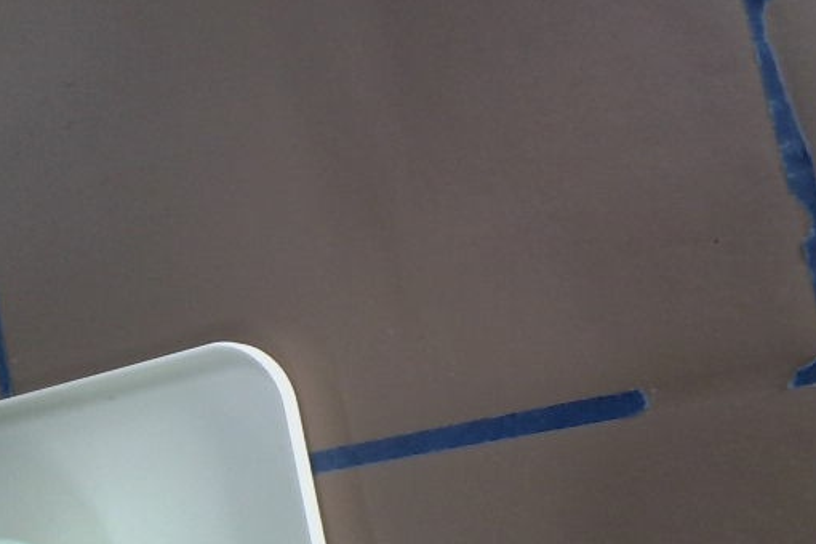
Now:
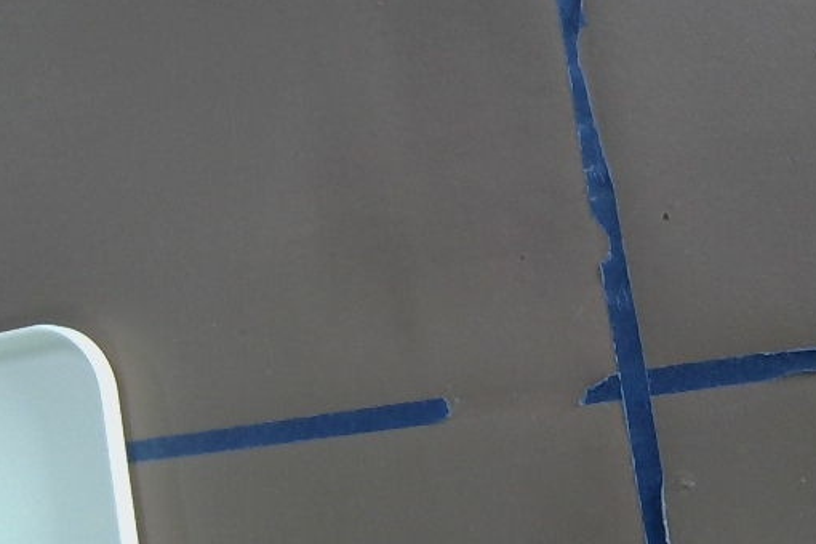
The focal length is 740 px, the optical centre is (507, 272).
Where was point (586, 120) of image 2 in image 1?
[777, 96]
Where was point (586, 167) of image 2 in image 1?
[781, 143]
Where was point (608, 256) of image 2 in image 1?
[811, 233]
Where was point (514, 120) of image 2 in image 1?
[698, 102]
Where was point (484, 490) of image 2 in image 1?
[689, 480]
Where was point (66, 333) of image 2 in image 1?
[240, 346]
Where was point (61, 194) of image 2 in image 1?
[221, 209]
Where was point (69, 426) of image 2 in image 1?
[246, 438]
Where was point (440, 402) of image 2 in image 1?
[636, 394]
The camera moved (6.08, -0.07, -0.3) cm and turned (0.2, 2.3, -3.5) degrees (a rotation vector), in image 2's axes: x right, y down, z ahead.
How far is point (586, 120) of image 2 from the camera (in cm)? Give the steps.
Same point in image 1: (777, 96)
Lens distortion: small
Without the rotation = (777, 96) rotated by (-0.2, -2.3, 3.5) degrees = (754, 117)
Disparity in x = 754 - 586 = 168 px
Pixels from centre = 754 - 507 = 247 px
Depth = (focal length * move right - pixels from centre * move ahead) / disparity = (740 * 6.08 - 247 * (-0.3)) / 168 = (4499.2 - (-74.1)) / 168 = 4573.3 / 168 = 27.2 cm
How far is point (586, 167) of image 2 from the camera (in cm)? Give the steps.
Same point in image 1: (781, 143)
Lens distortion: small
Without the rotation = (781, 143) rotated by (-0.2, -2.3, 3.5) degrees = (755, 163)
Disparity in x = 755 - 586 = 169 px
Pixels from centre = 755 - 507 = 248 px
Depth = (focal length * move right - pixels from centre * move ahead) / disparity = (740 * 6.08 - 248 * (-0.3)) / 169 = (4499.2 - (-74.4)) / 169 = 4573.6 / 169 = 27.1 cm
